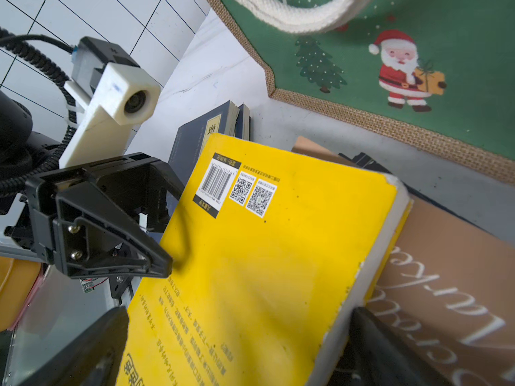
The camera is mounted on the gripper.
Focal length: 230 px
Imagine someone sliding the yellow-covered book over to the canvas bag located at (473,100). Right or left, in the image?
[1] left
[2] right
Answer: 2
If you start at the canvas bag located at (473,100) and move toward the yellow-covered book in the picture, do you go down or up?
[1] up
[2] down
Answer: 2
